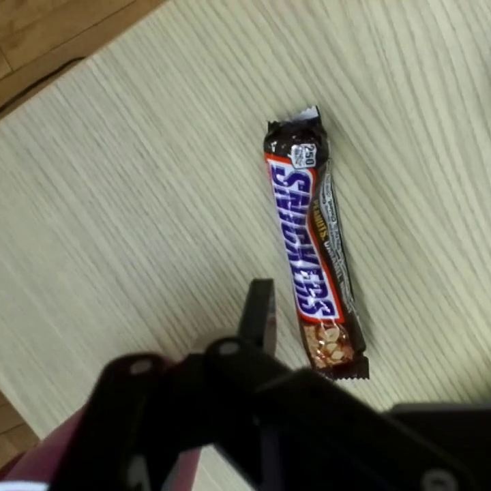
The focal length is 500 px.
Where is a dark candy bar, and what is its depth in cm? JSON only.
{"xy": [294, 145], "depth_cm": 22.4}
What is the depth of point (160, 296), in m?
0.272
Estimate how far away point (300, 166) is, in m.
0.224
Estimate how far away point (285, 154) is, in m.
0.223
